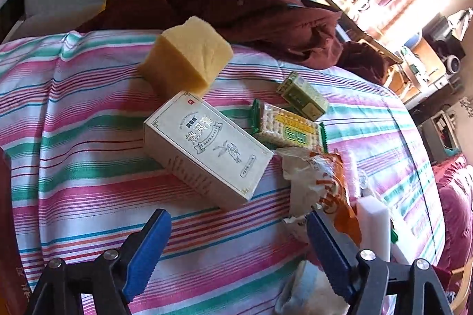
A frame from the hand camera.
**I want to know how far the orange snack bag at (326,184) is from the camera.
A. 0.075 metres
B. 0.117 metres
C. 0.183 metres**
C

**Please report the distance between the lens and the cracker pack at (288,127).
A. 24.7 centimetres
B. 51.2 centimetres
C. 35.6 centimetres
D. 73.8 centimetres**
A

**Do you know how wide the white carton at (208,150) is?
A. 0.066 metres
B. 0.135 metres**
A

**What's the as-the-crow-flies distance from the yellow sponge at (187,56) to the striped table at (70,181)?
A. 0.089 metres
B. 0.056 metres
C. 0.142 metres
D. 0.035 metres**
C

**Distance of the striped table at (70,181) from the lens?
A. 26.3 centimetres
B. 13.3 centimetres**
B

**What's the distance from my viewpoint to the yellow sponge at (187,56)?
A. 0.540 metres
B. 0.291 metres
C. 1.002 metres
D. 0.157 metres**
D

